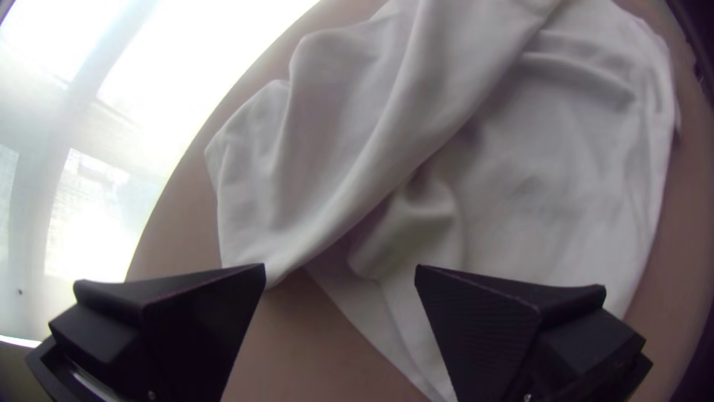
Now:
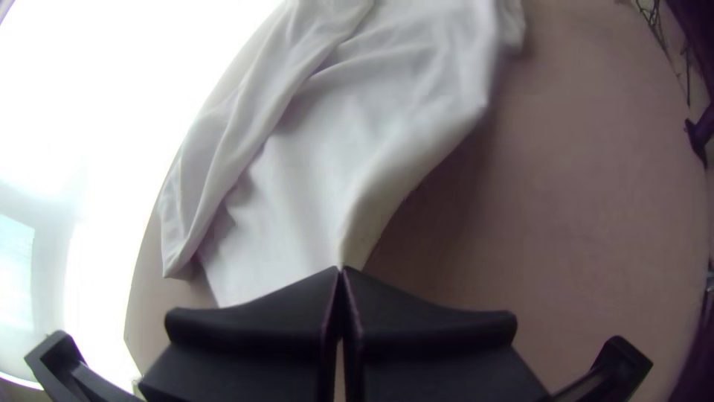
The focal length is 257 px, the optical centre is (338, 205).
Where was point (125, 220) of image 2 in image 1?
[140, 154]
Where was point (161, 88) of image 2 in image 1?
out of view
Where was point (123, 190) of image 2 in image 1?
[146, 113]
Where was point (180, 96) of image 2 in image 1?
[251, 8]
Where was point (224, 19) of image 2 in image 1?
out of view
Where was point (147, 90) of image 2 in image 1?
out of view
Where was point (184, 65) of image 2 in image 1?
out of view
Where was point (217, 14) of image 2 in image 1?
out of view
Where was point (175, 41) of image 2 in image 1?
out of view
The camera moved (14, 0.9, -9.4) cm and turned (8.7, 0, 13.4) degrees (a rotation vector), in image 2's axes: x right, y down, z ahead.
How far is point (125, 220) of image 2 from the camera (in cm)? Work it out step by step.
In image 1: (140, 154)
Lens distortion: too large to triangulate
Depth by eye ≈ 42.0 cm
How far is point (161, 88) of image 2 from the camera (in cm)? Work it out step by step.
In image 1: out of view, so can't triangulate
Depth by eye ≈ 41.5 cm
